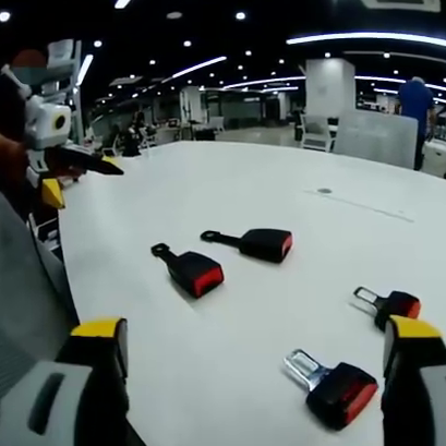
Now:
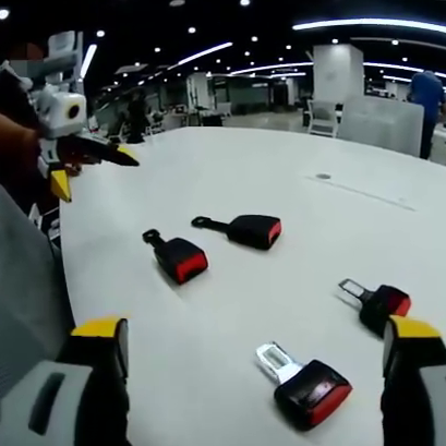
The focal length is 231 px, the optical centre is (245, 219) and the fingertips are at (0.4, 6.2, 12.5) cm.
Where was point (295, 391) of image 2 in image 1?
[328, 394]
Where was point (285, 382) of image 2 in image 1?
[316, 386]
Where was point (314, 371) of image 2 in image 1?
[344, 373]
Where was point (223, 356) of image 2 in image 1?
[248, 365]
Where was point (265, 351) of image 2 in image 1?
[292, 359]
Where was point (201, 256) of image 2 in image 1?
[217, 270]
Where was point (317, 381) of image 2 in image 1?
[349, 382]
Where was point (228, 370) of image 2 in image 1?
[255, 378]
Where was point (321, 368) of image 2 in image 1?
[351, 370]
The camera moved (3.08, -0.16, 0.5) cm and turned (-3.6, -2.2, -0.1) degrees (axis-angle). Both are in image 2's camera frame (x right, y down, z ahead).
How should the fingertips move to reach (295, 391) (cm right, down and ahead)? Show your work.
Same point in image 1: (328, 394)
Lens distortion: too large to triangulate
Depth by eye: about 12.6 cm
Right of the camera: about 3.5 cm
Down from the camera: about 12.1 cm
From the fingertips = (right, down, depth) - fingertips = (3.5, 12.1, 12.6) - (0.4, 6.2, 12.5) = (3.1, 5.9, 0.1) cm
Between the fingers? no
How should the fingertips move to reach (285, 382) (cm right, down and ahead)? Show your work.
Same point in image 1: (316, 386)
Lens distortion: too large to triangulate
Depth by eye: about 13.8 cm
Right of the camera: about 2.9 cm
Down from the camera: about 12.1 cm
From the fingertips = (right, down, depth) - fingertips = (2.9, 12.1, 13.8) - (0.4, 6.2, 12.5) = (2.5, 5.9, 1.3) cm
Between the fingers? no
